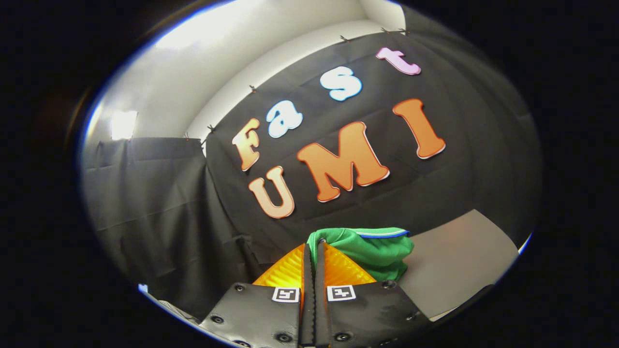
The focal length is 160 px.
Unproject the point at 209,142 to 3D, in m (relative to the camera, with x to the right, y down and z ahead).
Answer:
(-0.659, -0.246, 0.800)

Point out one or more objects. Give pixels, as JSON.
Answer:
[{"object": "green garment", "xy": [382, 249]}, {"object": "flat grey panel", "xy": [457, 261]}]

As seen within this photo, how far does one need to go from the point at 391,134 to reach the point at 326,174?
0.291m

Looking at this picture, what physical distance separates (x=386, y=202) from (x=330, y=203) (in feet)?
0.698

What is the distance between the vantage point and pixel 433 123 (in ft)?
1.331

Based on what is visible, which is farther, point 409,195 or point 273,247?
point 273,247

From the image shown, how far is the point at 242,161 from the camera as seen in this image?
28.09 inches

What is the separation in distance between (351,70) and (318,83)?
0.159 m

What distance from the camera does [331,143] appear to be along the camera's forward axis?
54.6cm

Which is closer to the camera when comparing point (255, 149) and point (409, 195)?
point (409, 195)

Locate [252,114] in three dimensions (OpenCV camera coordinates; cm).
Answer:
(-31.3, -36.7, 69.3)

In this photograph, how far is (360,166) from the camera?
1.713ft

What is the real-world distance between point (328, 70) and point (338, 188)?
0.584m

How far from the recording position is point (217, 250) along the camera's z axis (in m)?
0.496

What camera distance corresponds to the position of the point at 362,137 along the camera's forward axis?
503mm

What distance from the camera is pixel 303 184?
0.608m

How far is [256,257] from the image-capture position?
607 mm
